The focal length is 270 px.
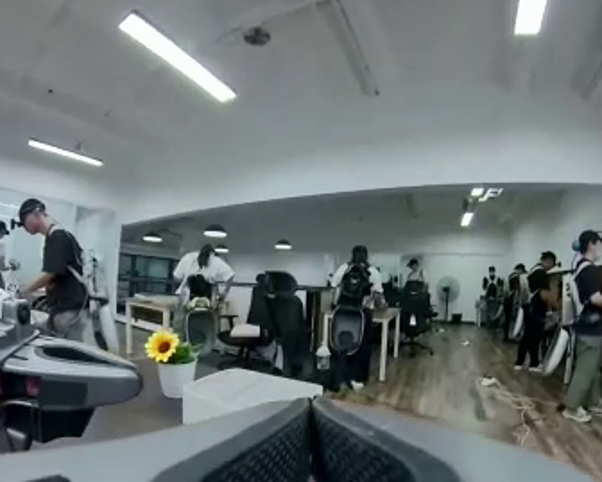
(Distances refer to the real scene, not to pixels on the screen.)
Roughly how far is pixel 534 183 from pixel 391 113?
1675 millimetres

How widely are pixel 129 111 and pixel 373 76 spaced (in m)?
3.47

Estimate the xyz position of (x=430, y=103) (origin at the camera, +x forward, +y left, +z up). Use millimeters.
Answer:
(2639, -1392, 1535)

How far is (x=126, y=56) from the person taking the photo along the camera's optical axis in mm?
2588

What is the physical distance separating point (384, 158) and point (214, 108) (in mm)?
2452

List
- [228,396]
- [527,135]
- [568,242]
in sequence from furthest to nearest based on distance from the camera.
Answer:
[568,242] > [527,135] > [228,396]

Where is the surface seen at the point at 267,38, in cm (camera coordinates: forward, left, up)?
(177.0, 25.5, 149.2)

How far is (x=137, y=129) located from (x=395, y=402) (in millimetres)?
5234

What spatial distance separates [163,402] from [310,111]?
3.44 meters

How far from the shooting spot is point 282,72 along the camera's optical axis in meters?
2.92

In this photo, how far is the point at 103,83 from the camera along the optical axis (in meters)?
2.97

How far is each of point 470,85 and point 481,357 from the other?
3.66 meters

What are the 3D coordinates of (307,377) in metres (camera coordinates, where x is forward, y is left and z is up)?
(1.600, -0.034, -0.869)

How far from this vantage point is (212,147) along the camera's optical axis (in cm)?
399.4

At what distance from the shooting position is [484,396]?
2016 mm

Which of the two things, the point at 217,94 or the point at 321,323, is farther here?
the point at 321,323

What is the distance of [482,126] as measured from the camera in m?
2.36

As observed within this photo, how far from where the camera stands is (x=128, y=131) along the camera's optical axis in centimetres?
406.9

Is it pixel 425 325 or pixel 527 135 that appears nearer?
pixel 527 135

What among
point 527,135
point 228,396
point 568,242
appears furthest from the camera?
point 568,242

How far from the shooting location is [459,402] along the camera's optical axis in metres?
1.97

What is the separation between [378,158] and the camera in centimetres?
285.1

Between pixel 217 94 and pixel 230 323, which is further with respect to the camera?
pixel 230 323
